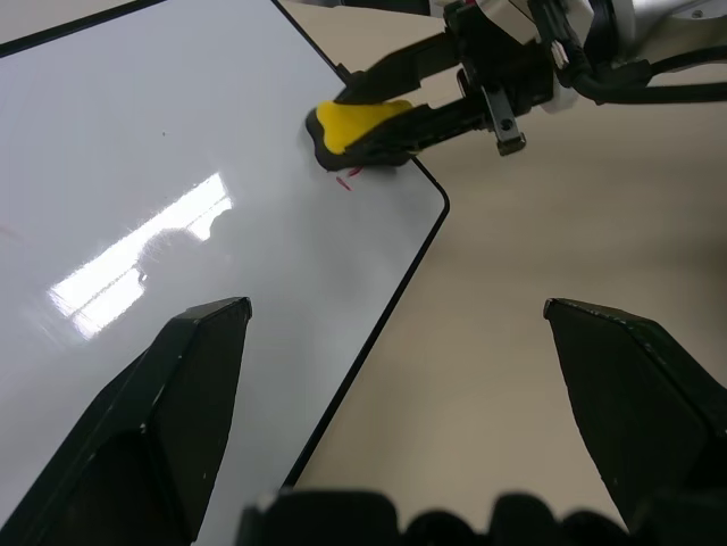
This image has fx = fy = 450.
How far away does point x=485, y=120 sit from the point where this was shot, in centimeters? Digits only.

22.5

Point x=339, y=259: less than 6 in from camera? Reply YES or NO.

NO.

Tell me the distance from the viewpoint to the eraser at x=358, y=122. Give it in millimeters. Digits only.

246

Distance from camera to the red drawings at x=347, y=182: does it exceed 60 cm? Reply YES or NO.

NO.

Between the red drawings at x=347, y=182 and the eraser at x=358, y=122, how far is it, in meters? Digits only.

0.033

